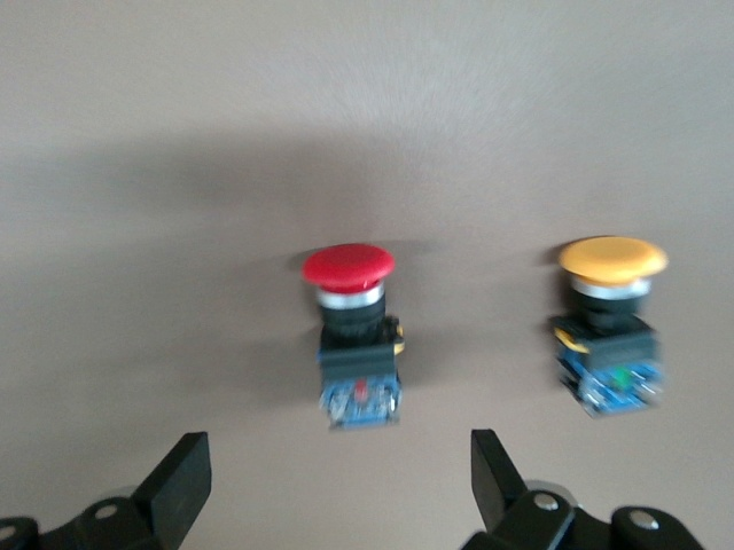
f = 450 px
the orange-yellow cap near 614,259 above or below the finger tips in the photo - above
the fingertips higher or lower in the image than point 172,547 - higher
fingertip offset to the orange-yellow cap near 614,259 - right 11.4 cm, up 6.4 cm, forward 2.9 cm
